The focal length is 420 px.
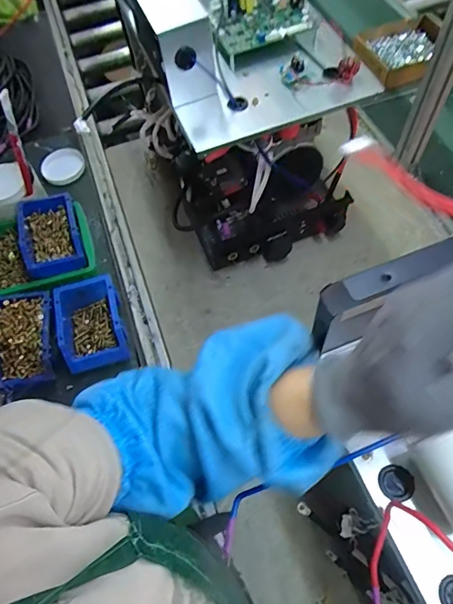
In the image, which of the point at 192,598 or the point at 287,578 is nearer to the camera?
the point at 192,598

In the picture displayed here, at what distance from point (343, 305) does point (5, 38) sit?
1.381 meters

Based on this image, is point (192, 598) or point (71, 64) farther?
point (71, 64)

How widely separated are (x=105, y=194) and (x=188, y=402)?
82.6cm

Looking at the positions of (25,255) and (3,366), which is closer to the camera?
(3,366)

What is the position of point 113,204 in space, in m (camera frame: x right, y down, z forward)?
(-0.266, -0.230, 1.006)

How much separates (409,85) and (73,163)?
34.46 inches

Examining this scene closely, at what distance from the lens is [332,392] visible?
252mm

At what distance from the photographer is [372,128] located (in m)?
1.032

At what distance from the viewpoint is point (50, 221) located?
83.5 cm

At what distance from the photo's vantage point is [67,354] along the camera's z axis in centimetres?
72.5

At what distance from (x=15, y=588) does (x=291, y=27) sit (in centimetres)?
74.9

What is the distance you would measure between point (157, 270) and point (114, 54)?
88.0cm

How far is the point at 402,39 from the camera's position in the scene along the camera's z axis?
3.946 feet

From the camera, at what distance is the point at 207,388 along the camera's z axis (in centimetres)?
29.7

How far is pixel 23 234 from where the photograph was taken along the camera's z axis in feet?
2.639

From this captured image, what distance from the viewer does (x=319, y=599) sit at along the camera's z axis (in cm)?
57.7

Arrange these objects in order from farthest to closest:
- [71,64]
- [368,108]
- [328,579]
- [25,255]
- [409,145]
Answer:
[71,64] > [368,108] > [409,145] > [25,255] > [328,579]

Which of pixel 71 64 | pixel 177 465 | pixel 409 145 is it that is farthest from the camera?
pixel 71 64

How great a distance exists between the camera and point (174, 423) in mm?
301

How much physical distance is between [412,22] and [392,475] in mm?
1327

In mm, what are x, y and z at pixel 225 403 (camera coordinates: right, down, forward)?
(-1, 69, 286)

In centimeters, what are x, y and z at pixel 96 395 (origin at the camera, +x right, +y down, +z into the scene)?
(-10.0, 7.2, 32.4)
